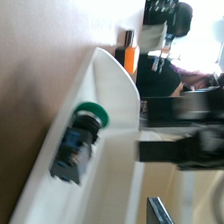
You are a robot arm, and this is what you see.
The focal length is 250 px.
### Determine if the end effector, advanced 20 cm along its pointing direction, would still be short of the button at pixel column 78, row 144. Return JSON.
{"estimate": false}

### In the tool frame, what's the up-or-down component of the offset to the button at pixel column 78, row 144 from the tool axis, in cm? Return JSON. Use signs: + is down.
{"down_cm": -1.6}

